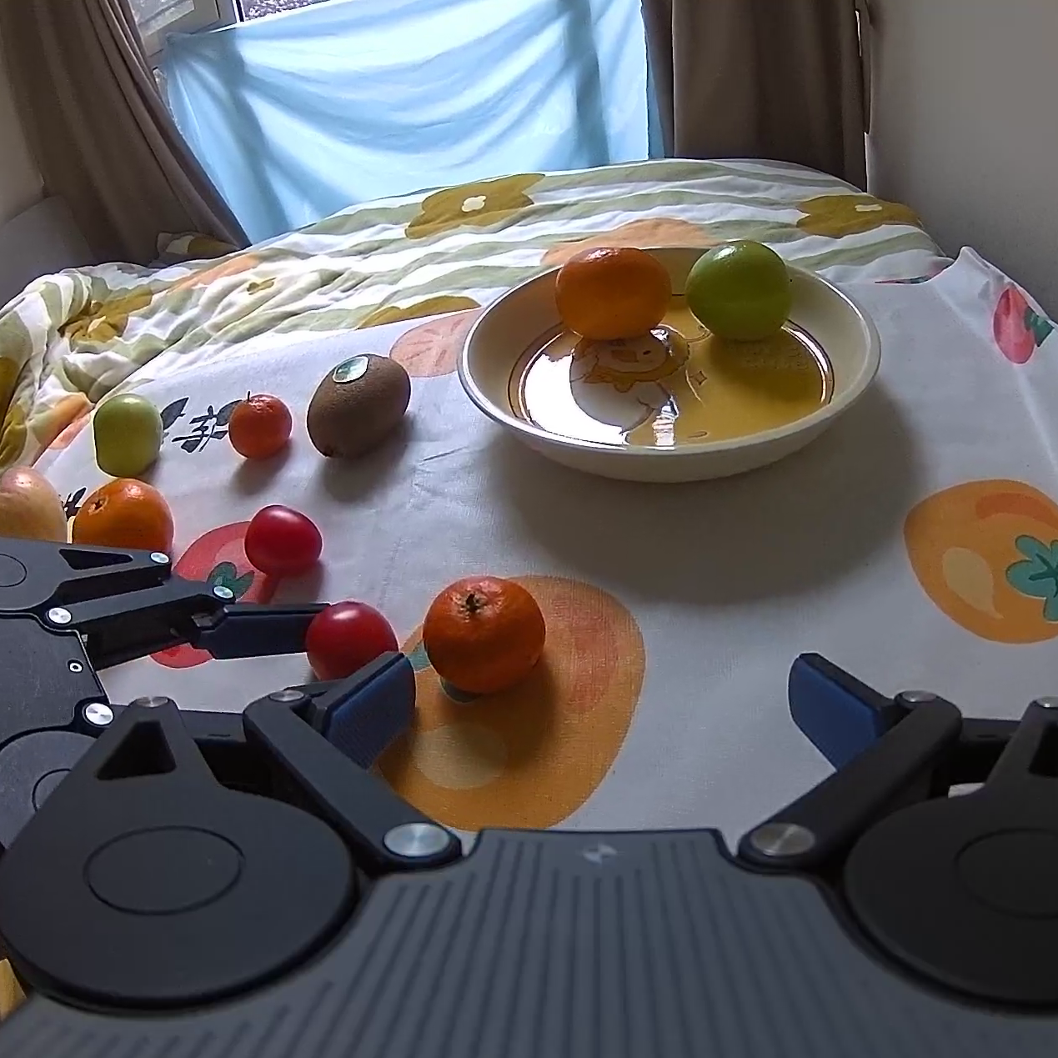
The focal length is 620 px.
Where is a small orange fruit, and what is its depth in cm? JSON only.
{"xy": [609, 291], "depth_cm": 29.8}
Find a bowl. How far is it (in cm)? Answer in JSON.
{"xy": [674, 404], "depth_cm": 28.4}
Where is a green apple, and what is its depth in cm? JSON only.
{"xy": [739, 291], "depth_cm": 29.1}
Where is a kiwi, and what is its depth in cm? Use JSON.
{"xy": [359, 404], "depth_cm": 27.9}
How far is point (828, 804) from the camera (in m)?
0.063
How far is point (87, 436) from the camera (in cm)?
37.3
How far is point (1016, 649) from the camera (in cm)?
17.8
